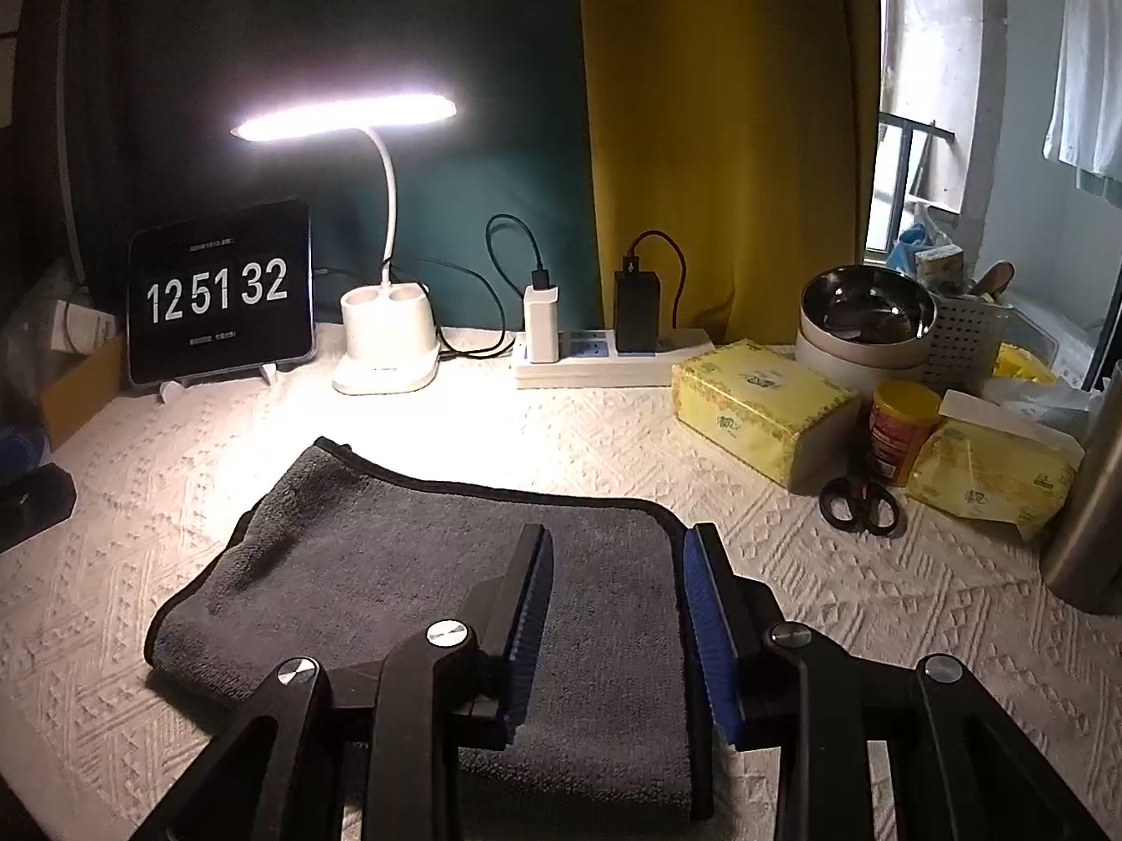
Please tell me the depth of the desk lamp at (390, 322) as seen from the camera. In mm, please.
450 millimeters

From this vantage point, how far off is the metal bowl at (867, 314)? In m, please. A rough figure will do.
0.40 meters

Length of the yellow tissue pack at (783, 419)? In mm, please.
146 millimeters

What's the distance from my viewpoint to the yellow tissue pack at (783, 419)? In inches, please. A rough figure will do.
13 inches

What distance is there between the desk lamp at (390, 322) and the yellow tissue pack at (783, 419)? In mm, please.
359 millimeters

